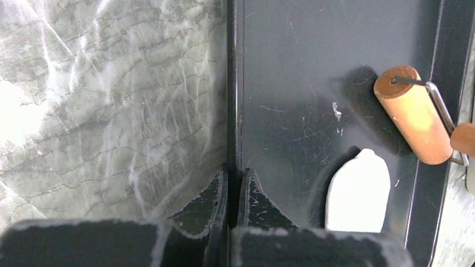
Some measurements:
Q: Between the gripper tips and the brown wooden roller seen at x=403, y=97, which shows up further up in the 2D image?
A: The brown wooden roller seen at x=403, y=97
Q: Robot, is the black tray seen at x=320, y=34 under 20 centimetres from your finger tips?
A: Yes
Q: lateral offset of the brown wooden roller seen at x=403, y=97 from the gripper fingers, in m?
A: 0.110 metres to the right
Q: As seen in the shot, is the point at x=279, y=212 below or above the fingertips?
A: Below
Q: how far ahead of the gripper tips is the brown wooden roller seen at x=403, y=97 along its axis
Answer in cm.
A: About 6.5 centimetres
